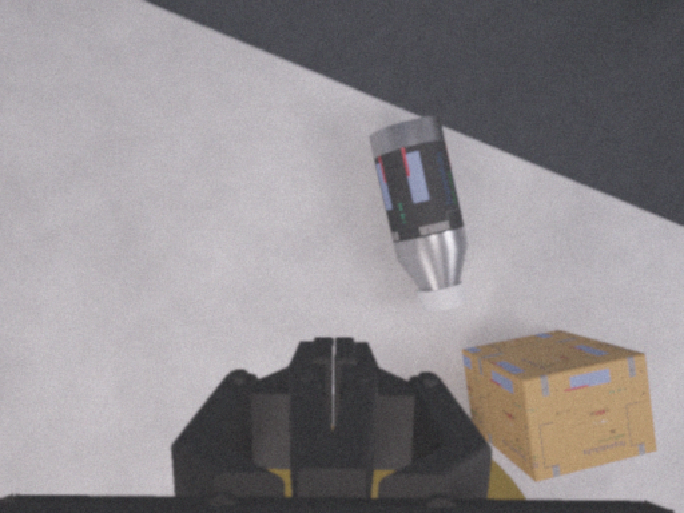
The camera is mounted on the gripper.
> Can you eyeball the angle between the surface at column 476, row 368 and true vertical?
About 0 deg.
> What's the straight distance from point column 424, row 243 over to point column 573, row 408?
About 12.6 cm.
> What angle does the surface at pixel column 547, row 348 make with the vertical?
About 0 deg.
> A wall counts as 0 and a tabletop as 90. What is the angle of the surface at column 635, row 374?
About 90 deg.
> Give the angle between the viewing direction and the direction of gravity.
About 10 deg.
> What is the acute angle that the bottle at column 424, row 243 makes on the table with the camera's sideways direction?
About 76 deg.
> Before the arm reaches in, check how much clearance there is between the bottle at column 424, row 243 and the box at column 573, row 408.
About 4.0 cm.
